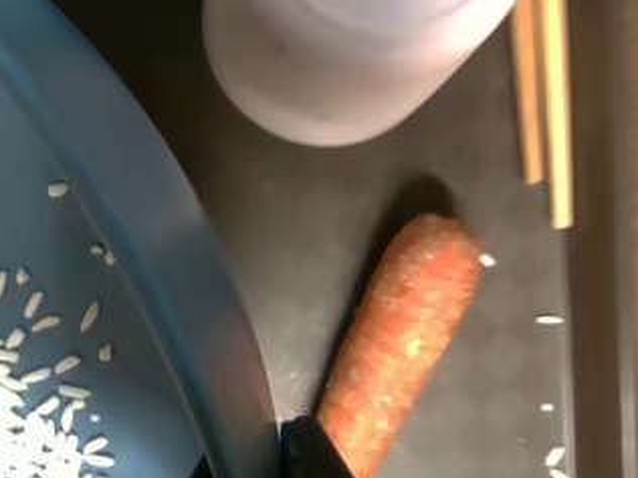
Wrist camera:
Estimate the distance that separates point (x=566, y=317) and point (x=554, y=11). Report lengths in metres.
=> 0.095
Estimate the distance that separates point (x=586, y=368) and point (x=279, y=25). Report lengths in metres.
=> 0.154
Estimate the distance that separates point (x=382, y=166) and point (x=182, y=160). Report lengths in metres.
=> 0.061
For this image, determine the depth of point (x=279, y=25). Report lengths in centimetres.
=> 12.1
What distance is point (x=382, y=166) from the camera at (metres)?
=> 0.203
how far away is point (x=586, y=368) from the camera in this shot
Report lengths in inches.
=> 8.5
